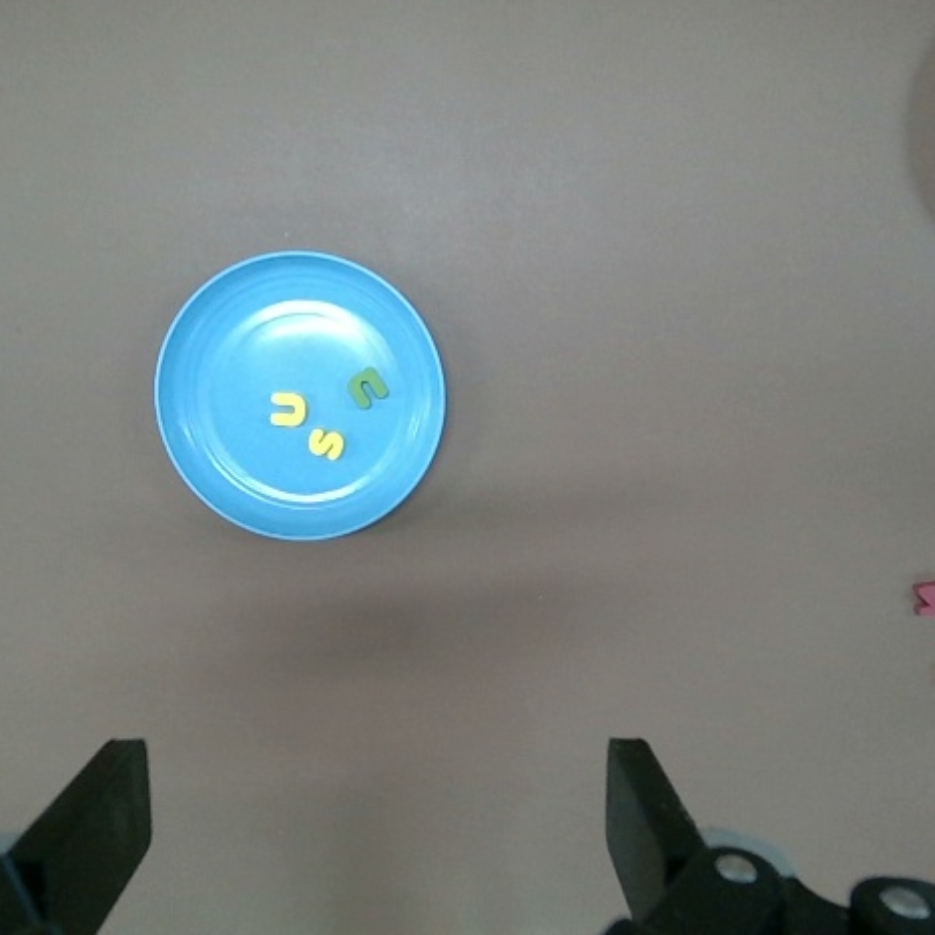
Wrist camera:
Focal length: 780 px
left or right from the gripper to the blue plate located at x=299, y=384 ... left
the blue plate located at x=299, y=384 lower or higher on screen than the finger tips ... higher
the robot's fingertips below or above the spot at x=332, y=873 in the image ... above
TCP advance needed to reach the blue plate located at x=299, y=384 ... 391 millimeters
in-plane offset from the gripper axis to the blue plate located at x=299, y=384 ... left by 81 millimeters / up by 83 millimeters
